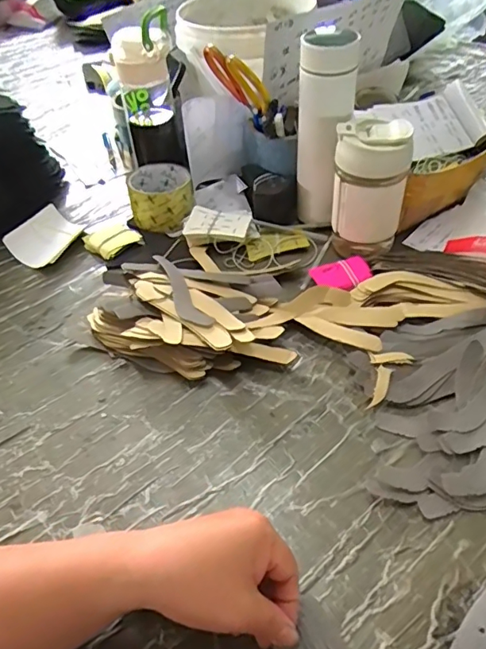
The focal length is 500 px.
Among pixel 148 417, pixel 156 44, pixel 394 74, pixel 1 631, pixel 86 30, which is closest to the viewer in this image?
pixel 1 631

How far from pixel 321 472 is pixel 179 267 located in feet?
1.025

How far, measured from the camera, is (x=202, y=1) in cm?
75.3

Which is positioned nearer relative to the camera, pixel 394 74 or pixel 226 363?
pixel 226 363

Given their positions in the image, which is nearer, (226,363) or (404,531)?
(404,531)

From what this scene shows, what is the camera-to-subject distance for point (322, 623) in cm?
35.1

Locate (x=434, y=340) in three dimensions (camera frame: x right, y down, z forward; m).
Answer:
(0.196, 0.017, 0.511)

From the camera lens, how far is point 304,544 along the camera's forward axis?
15.42 inches

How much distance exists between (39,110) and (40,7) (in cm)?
45.0

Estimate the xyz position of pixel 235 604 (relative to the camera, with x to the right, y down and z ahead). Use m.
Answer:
(-0.005, 0.171, 0.306)

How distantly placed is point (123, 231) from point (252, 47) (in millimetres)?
292

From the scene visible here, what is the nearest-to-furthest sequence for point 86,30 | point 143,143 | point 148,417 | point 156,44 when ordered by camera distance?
point 148,417
point 156,44
point 143,143
point 86,30

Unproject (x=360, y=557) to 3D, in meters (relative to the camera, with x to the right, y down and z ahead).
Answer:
(0.090, 0.178, 0.381)

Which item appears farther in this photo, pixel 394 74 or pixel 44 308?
pixel 394 74

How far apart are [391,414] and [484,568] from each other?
142 millimetres

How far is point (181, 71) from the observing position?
2.396 ft

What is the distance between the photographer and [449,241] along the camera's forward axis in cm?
61.6

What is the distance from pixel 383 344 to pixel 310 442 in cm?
13.3

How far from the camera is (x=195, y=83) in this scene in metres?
0.743

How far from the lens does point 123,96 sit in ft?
2.204

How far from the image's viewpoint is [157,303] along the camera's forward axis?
53.1cm

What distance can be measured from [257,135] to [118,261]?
0.799 feet

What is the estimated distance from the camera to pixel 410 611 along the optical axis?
1.163 feet
